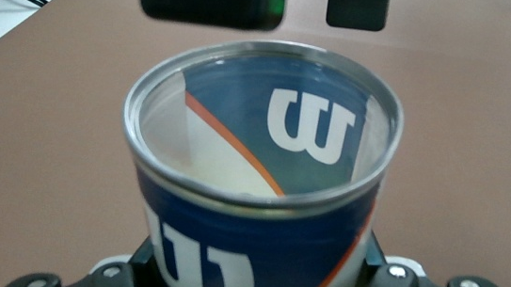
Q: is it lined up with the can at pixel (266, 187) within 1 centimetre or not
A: nope
